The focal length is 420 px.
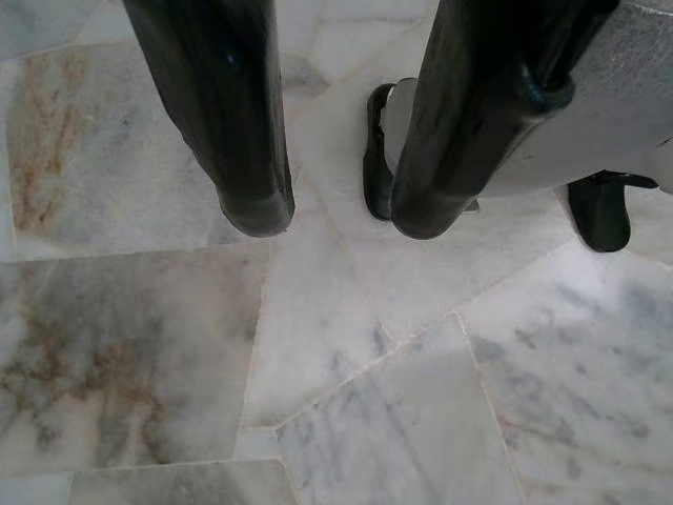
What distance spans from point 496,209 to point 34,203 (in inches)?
27.07

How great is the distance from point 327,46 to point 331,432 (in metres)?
0.569

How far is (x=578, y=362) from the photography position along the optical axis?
24.06 inches

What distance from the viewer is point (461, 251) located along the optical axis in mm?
613

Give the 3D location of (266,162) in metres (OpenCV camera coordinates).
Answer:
(-0.012, -0.015, 0.070)

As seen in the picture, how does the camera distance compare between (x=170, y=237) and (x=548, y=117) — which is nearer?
(x=548, y=117)

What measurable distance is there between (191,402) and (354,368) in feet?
0.805

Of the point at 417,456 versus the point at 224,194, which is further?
the point at 417,456

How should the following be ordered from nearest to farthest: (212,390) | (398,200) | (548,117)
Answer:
(548,117) → (398,200) → (212,390)

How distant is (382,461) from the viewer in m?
0.610

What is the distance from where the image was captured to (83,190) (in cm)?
60.9

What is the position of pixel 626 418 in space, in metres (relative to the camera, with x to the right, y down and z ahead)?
(0.429, 0.245, 0.609)

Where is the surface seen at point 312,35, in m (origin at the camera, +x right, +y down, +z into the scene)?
(-0.037, -0.320, 0.603)

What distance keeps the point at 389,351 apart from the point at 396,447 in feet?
0.467

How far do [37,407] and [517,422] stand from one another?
0.713 m

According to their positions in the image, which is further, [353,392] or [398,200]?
[353,392]

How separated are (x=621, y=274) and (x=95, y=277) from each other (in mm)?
786

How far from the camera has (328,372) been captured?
2.008 ft

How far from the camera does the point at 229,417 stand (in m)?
0.608

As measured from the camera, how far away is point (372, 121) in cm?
58.7

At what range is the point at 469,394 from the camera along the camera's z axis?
0.612m

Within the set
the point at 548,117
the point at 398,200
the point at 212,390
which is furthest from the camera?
the point at 212,390

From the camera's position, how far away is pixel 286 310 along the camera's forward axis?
612 millimetres
